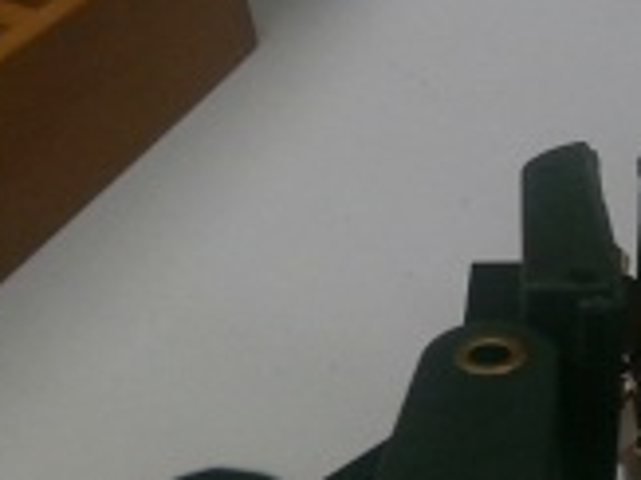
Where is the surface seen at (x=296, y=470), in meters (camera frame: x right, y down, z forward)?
(-0.004, 0.047, 0.188)

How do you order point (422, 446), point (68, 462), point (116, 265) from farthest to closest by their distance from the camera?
1. point (116, 265)
2. point (68, 462)
3. point (422, 446)

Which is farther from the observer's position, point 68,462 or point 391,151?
point 391,151

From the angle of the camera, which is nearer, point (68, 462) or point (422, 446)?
point (422, 446)

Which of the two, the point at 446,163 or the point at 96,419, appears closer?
the point at 96,419

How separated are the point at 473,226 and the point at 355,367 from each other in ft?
0.168

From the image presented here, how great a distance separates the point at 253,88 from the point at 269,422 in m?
0.118

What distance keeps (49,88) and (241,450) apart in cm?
10.0

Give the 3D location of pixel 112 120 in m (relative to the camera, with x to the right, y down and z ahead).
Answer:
(-0.054, -0.033, 0.247)

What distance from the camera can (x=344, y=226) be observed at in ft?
0.761

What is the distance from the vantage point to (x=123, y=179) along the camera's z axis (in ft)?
0.837

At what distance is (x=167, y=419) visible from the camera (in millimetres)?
201

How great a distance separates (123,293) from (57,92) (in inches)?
2.05

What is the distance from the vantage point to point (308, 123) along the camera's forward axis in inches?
10.29

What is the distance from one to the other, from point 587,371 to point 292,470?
0.124 m

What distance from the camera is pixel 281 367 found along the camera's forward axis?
0.673 ft

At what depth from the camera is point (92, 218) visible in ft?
0.808

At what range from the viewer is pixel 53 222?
0.242 metres

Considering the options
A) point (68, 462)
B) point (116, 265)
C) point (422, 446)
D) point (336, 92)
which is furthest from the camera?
point (336, 92)

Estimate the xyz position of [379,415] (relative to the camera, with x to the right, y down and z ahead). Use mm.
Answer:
(14, 38, 193)

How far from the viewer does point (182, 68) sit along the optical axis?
0.264 meters

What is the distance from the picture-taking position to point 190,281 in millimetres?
226
